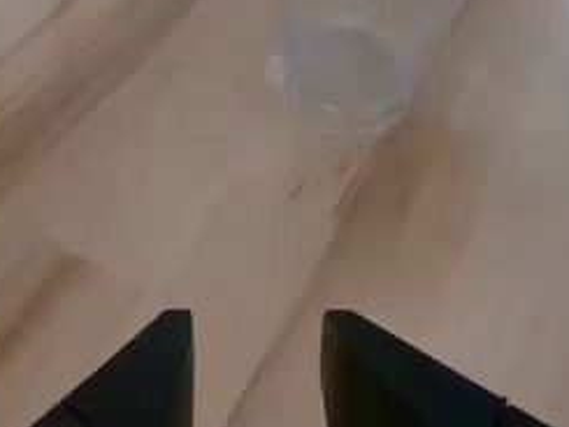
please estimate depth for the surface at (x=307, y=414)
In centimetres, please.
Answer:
About 24.2 centimetres.
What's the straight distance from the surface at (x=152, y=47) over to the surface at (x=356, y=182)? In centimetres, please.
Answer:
Approximately 11.0 centimetres.
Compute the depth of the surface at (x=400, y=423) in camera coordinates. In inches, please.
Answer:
Around 3.0 inches.
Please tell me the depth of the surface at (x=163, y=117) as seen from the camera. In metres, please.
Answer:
I'd say 0.309 metres.
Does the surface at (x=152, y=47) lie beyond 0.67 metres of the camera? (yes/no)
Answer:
no
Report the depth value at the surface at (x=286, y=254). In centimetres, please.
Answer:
About 27.9 centimetres from the camera.
